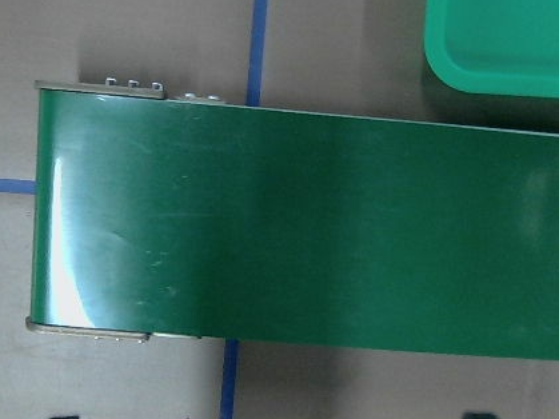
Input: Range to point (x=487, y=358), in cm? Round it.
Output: Somewhere near 50 cm.
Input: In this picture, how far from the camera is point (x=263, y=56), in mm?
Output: 448 mm, roughly.
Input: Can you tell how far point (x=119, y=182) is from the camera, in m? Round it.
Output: Point (x=119, y=182) sits about 0.38 m away.
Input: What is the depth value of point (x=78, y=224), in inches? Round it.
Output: 15 in, roughly.
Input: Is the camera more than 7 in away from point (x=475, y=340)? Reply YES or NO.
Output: YES
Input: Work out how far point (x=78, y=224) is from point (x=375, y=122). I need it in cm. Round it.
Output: Somewhere around 20 cm.
